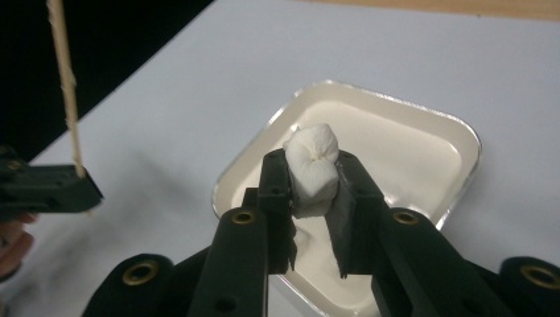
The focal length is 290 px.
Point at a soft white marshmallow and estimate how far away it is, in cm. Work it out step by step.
Location: (312, 144)
Endpoints: (308, 127), (321, 215)
Apparent span = √((321 - 308)² + (215 - 127)²) = 89 px
Physical span ≈ 3.2 cm
Distance from the camera = focal length · physical span / apparent span = 290 · 3.2 / 89 = 10.4 cm
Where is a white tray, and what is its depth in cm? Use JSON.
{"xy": [415, 145], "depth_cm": 20.6}
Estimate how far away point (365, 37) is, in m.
0.296
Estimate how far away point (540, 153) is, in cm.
17.5
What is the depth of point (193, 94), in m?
0.352
